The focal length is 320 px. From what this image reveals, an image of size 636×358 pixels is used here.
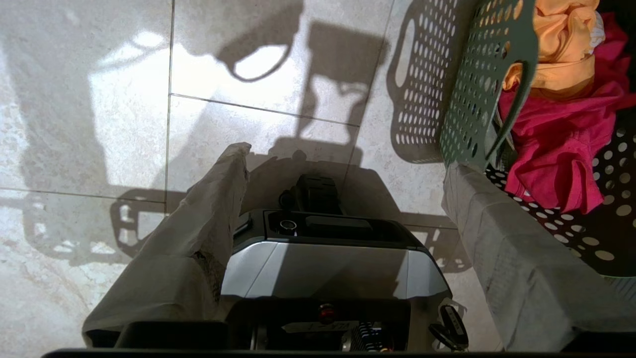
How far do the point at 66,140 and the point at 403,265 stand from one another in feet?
1.94

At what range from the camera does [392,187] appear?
71.1 centimetres

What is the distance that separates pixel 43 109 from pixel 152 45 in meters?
0.20

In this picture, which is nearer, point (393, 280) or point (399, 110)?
point (393, 280)

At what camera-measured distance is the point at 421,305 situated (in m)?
0.50

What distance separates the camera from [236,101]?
59.0 centimetres

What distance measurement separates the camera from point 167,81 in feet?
1.80

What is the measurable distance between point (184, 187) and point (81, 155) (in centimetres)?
17.8

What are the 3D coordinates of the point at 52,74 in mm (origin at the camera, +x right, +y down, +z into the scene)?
(-418, -172, 505)

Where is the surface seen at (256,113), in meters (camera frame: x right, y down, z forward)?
(-0.115, -0.132, 0.606)

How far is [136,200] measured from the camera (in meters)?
0.62

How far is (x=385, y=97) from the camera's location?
0.64 metres

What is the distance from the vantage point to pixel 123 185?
60.0 centimetres

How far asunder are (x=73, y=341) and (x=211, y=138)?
0.58 metres

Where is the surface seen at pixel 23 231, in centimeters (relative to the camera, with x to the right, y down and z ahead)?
(-54.6, 8.9, 59.4)

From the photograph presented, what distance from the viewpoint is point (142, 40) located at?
51.7 centimetres

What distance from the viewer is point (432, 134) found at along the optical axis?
26.82 inches

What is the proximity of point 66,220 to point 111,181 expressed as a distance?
118 mm

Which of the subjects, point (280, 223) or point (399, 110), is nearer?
point (280, 223)

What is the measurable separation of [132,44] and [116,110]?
4.41 inches
